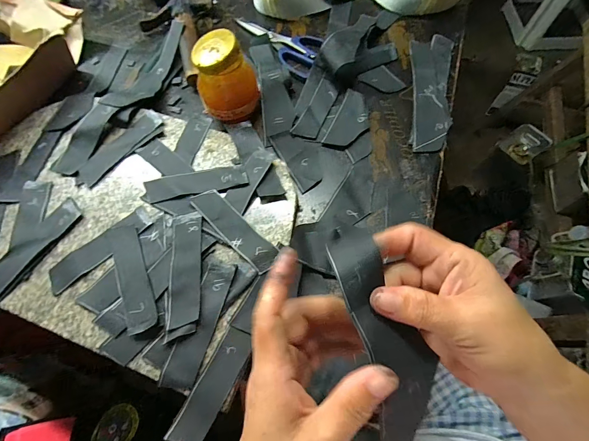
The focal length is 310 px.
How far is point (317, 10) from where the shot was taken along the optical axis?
504 millimetres

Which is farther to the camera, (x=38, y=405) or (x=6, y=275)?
(x=38, y=405)

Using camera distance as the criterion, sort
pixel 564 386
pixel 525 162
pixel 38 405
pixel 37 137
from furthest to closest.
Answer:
pixel 525 162 → pixel 38 405 → pixel 37 137 → pixel 564 386

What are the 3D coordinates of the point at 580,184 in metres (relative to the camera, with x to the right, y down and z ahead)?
(0.759, -0.095, 0.823)

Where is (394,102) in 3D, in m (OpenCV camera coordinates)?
(0.136, -0.161, 0.423)

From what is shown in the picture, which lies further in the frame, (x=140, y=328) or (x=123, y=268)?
(x=123, y=268)

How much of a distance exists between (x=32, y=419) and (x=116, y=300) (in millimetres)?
301

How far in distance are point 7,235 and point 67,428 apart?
278 millimetres

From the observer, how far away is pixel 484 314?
0.568 ft

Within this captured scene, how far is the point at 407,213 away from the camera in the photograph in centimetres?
35.3

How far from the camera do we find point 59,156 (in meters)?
0.380

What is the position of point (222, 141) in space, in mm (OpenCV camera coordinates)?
(-90, -97, 385)

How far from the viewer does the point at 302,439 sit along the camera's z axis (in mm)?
160

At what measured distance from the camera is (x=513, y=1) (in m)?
1.583

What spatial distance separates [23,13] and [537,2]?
2012mm

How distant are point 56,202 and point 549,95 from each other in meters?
1.498

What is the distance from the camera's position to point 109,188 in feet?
1.185

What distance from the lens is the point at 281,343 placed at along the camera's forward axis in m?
0.177

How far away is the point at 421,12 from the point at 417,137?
9.46 inches

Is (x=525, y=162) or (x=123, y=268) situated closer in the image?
(x=123, y=268)

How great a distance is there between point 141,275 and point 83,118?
0.755ft

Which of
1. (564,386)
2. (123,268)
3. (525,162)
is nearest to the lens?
(564,386)

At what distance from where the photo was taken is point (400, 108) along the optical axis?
41.9 cm
